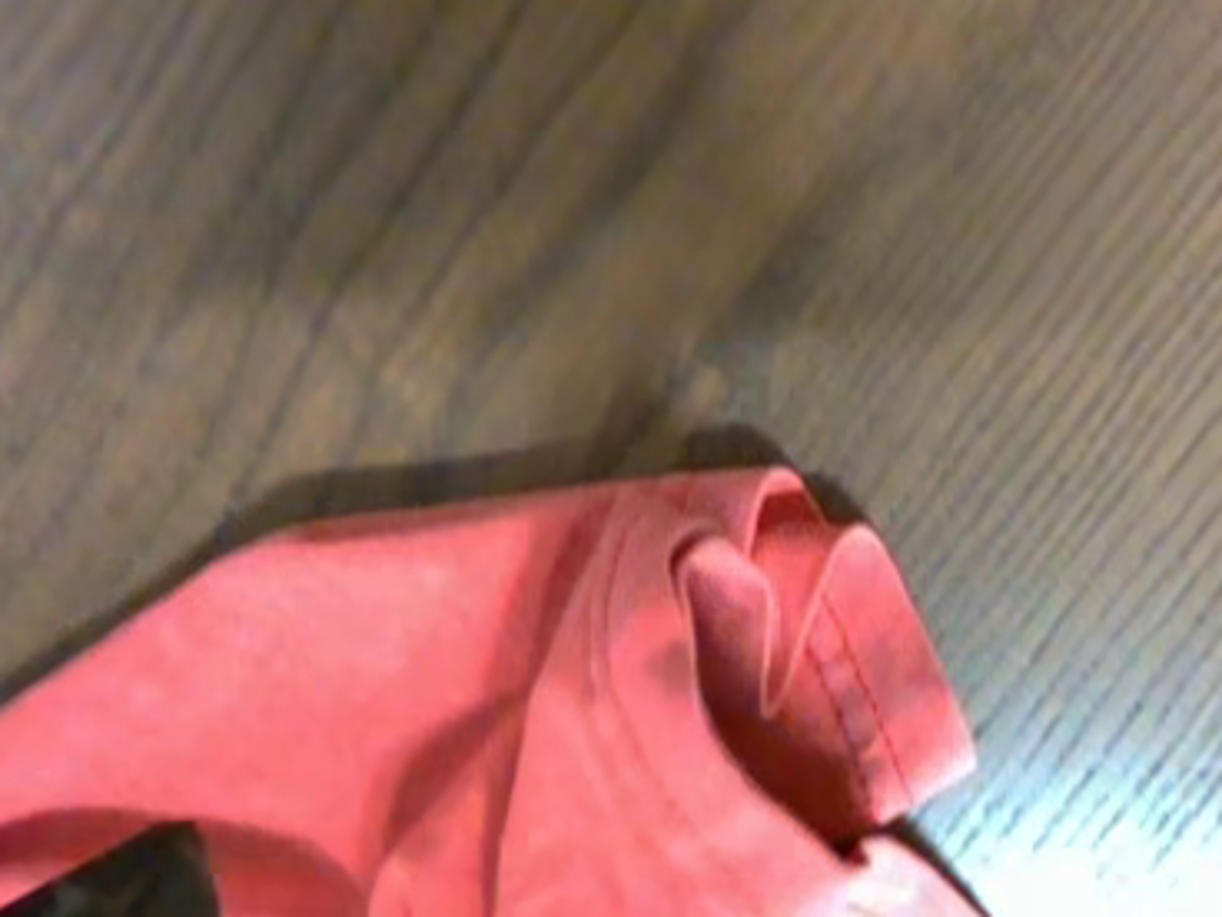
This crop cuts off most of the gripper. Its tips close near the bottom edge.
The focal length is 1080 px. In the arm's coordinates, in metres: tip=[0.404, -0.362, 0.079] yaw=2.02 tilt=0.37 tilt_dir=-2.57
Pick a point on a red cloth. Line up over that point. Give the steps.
Red cloth: pixel (536, 729)
Going straight down, the gripper lands at: (754, 693)
Gap right in the picture ≈ -0.035 m
Gap up in the picture ≈ -0.006 m
Picture right, in the arm's axes = (cos(yaw), sin(yaw)) = (cos(2.02), sin(2.02)) = (-0.434, 0.901)
Picture up, in the arm's axes = (-sin(yaw), cos(yaw)) = (-0.901, -0.434)
Move = gap right · picture right + gap up · picture up = -0.035 · (-0.434, 0.901) + (-0.006) · (-0.901, -0.434) = (0.021, -0.029) m
New position = tip + move = (0.404, -0.362) + (0.021, -0.029) = (0.425, -0.391) m
Length of the move = √(0.021² + (-0.029)²) = 0.036 m
Lined up before the move (within 0.02 m)? 0.036 ≥ 0.02, so no
